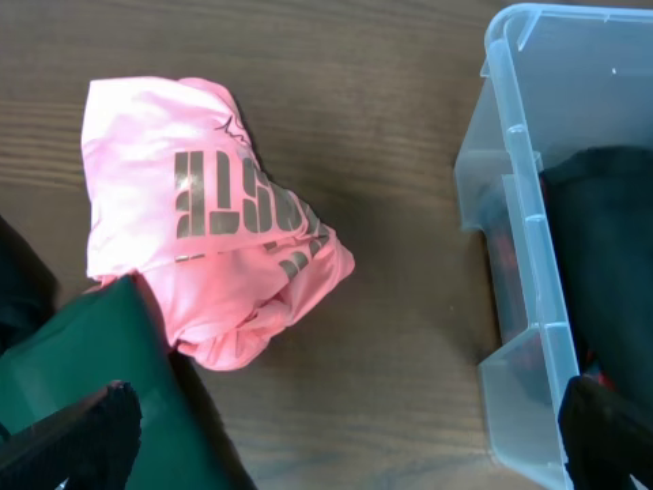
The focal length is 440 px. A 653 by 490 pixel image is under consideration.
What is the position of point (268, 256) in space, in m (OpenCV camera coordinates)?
(-0.038, 0.008, 0.294)

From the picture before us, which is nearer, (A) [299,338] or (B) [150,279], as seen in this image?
(B) [150,279]

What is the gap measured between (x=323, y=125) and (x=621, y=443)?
1.100 feet

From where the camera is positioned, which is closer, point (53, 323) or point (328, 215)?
point (53, 323)

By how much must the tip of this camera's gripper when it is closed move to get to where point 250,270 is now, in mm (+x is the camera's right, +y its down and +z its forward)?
(-51, -17, 194)

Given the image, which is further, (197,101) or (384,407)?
(197,101)

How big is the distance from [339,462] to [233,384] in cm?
8.6

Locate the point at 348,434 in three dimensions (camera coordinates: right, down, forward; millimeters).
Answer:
(15, 125, 290)

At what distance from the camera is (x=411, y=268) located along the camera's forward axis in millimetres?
332

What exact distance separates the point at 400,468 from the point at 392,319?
3.85 inches

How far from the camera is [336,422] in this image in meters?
0.292

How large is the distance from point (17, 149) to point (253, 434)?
0.950ft

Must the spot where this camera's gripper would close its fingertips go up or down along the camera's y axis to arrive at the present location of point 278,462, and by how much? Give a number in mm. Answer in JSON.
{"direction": "down", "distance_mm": 105}

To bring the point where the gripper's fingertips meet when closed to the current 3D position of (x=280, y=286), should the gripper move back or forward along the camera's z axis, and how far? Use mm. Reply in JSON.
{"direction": "forward", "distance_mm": 199}

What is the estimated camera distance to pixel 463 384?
30.4 centimetres

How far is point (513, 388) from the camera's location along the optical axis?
0.239 meters

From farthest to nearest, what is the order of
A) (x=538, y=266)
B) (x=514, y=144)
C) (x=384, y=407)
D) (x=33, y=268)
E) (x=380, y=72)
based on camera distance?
1. (x=380, y=72)
2. (x=33, y=268)
3. (x=384, y=407)
4. (x=514, y=144)
5. (x=538, y=266)

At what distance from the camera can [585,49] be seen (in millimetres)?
249

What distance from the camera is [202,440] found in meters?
0.269

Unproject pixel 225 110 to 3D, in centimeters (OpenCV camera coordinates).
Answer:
(-7.5, -9.9, 33.0)

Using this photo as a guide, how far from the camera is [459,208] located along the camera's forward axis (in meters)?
0.351

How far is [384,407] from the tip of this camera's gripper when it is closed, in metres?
0.218

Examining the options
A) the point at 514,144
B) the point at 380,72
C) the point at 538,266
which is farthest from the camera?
the point at 380,72

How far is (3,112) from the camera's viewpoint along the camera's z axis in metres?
0.368

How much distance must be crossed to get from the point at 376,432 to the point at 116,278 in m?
0.196

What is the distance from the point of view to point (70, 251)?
0.327 m

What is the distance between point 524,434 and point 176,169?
265 mm
